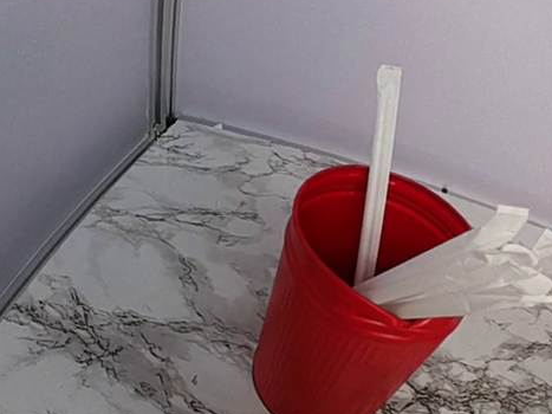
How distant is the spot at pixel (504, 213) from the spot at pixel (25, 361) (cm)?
approximately 31.6 cm
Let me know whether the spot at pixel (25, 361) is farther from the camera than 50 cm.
no
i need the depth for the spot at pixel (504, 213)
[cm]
approximately 9.9 cm
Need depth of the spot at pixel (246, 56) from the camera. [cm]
approximately 52.2 cm
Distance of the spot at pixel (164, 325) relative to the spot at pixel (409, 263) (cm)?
approximately 22.3 cm
